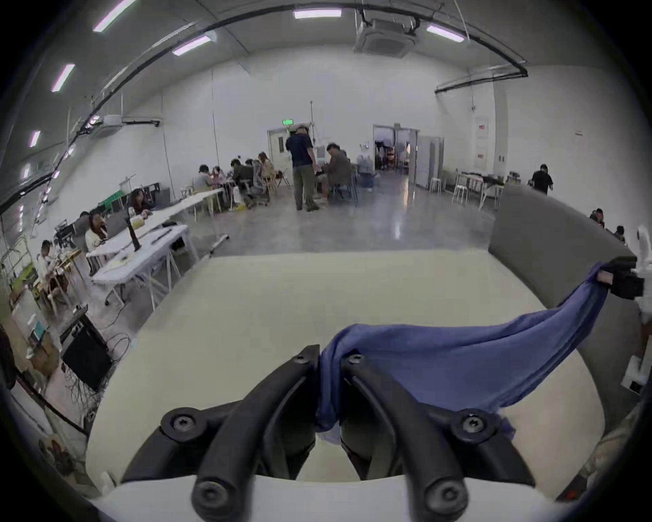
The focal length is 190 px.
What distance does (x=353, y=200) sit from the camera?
4285mm

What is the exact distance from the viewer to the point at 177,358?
500 millimetres

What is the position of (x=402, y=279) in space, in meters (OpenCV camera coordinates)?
(0.354, 0.084, 0.856)

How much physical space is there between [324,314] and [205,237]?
2975 millimetres

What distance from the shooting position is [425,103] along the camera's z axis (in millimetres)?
4689

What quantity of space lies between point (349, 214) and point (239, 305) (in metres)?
2.947

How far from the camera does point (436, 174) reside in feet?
16.887

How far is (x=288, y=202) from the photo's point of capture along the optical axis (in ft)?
14.322

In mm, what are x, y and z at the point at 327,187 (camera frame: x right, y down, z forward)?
(31, -1481, 3696)

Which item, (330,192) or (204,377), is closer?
(204,377)

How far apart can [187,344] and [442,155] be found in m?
7.010

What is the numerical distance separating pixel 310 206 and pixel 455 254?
3.010 m

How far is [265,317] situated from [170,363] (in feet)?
1.359

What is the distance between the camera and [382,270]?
3.072ft

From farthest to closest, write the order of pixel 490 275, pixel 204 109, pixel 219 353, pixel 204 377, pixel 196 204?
pixel 204 109 → pixel 196 204 → pixel 490 275 → pixel 219 353 → pixel 204 377

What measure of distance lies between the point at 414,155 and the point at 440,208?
10.743 feet

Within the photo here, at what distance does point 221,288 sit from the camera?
2.823 ft

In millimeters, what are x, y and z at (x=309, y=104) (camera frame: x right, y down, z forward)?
(-551, -5054, 4876)

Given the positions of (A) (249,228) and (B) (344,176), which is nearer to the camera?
(A) (249,228)

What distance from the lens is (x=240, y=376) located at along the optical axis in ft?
1.579

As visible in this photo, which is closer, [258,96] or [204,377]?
[204,377]

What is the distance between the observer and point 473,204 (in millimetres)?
4317

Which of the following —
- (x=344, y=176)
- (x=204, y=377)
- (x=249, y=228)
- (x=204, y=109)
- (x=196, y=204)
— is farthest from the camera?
(x=204, y=109)
